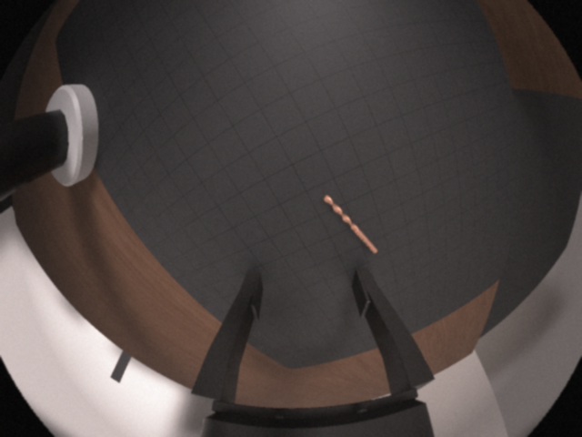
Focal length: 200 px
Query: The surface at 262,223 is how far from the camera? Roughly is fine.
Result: 13 cm.
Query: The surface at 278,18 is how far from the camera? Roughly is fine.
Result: 7 cm.
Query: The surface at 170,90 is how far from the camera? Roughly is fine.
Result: 9 cm.
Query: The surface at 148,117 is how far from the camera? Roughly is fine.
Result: 9 cm.
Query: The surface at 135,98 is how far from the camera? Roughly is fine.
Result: 9 cm.
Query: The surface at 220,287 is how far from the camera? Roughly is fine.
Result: 16 cm.
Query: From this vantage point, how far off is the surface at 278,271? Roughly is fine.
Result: 15 cm.
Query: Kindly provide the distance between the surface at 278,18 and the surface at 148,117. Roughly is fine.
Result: 10 cm.
